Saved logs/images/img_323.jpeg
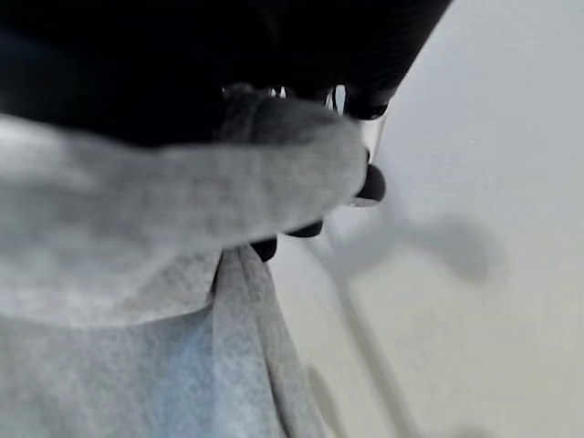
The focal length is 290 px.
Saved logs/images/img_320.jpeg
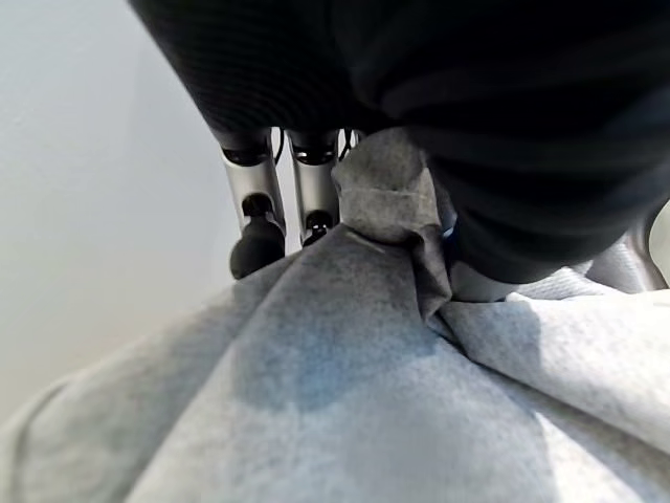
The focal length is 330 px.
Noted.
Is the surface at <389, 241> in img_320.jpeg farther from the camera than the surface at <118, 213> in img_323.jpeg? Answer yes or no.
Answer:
yes
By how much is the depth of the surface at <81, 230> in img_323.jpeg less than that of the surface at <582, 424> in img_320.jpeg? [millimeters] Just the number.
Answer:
21
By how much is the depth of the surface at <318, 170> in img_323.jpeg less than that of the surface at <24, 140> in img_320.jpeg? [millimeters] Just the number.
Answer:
296
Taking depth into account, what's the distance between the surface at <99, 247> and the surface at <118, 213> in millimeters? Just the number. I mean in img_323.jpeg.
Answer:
8
